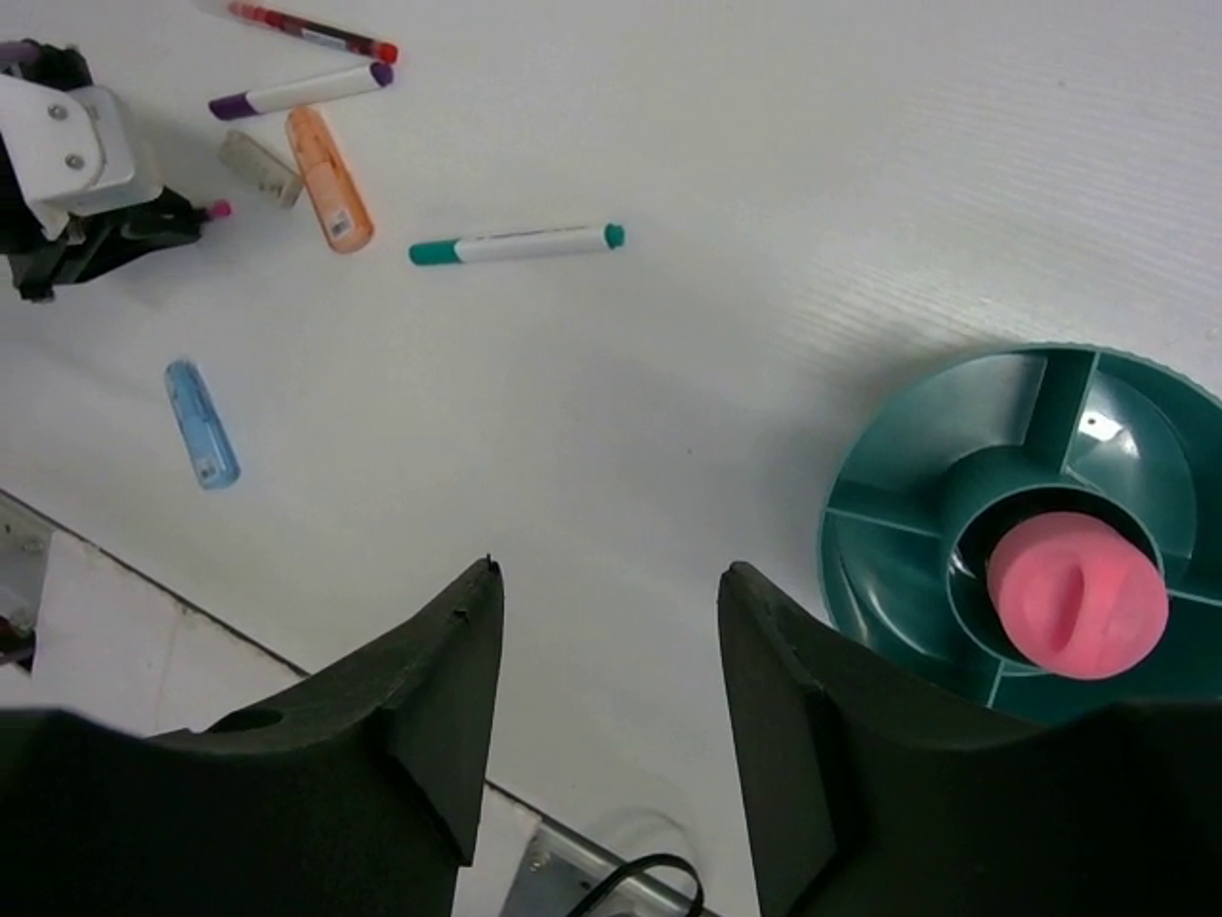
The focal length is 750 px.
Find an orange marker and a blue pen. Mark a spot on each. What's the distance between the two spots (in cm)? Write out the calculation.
Orange marker: pixel (337, 201), depth ≈ 42.0 cm
Blue pen: pixel (210, 449), depth ≈ 47.4 cm
Difference in the image plane ≈ 17.1 cm
Depth difference = 47.4 - 42.0 = 5.4 cm
Distance = √(difference in the image plane² + depth difference²) = √(17.1² + 5.4²) = 17.9 cm
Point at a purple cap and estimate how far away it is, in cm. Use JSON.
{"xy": [231, 106], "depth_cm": 43.7}
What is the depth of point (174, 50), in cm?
45.1
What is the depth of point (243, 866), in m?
0.051
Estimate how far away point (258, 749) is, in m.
0.058
